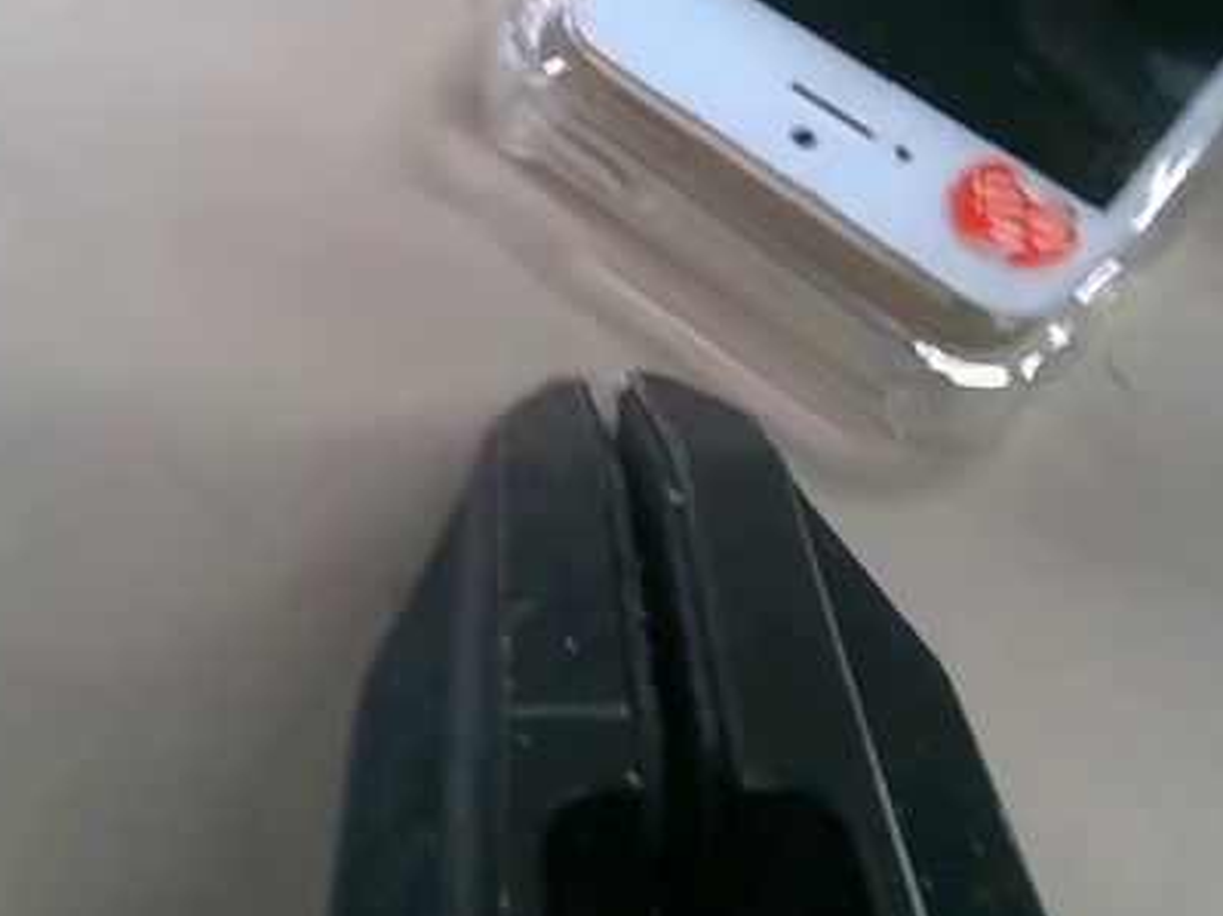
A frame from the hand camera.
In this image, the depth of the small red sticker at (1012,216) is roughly 4.1 inches.
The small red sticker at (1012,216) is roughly 0.4 inches across.
